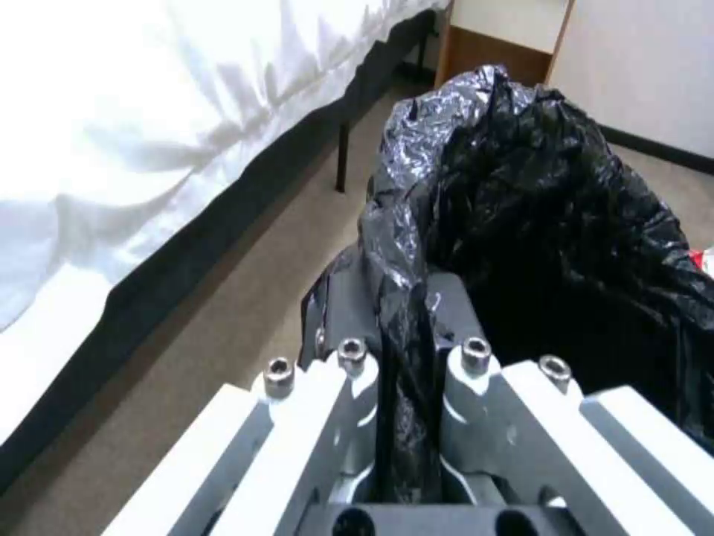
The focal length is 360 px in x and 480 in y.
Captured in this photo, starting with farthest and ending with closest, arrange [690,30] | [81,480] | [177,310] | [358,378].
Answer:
[690,30] → [177,310] → [81,480] → [358,378]

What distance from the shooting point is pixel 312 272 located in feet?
2.732

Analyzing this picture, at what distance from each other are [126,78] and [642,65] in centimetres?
187.0

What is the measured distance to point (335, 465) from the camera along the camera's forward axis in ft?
0.261

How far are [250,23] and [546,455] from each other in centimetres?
39.6

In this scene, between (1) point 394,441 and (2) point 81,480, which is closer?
(1) point 394,441

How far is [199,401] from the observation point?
59.9 cm

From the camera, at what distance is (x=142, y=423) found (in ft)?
1.853

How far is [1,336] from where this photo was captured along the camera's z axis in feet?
0.702

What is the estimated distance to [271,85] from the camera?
430 mm

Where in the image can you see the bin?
(566, 224)

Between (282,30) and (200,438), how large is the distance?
16.57 inches

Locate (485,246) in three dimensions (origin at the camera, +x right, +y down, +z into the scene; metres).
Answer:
(0.062, -0.007, 0.174)

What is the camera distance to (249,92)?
0.393m

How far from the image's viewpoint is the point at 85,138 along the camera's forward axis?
239 millimetres

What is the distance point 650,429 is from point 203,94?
1.172 feet

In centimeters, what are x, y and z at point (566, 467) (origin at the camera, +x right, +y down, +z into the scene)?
(3.7, 2.6, 6.3)

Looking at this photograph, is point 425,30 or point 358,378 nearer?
point 358,378
